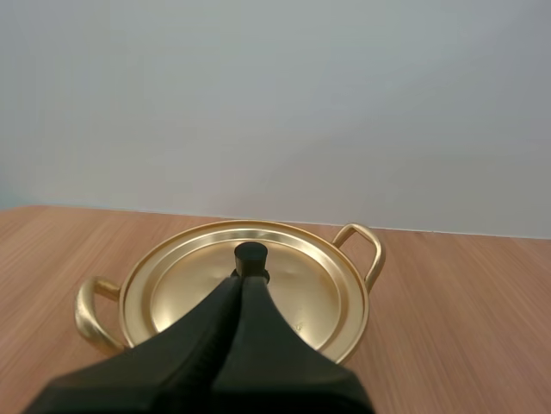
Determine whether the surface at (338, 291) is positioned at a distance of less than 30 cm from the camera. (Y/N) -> Y.
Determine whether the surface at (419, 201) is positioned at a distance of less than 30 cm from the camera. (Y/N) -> N.
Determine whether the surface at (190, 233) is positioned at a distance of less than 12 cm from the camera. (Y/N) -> N.
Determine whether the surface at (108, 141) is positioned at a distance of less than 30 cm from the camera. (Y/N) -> N.
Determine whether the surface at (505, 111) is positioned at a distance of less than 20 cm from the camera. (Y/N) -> N.
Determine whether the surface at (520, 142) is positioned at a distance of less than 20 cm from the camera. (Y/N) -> N.
